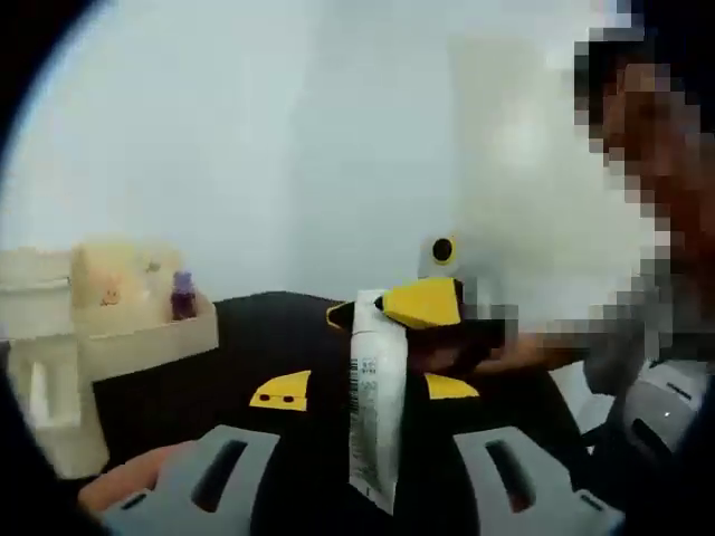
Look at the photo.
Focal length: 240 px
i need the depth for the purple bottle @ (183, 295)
0.258 metres.

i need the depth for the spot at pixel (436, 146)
0.510 metres.

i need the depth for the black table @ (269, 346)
0.332 metres.

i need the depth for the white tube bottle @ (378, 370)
0.107 metres.

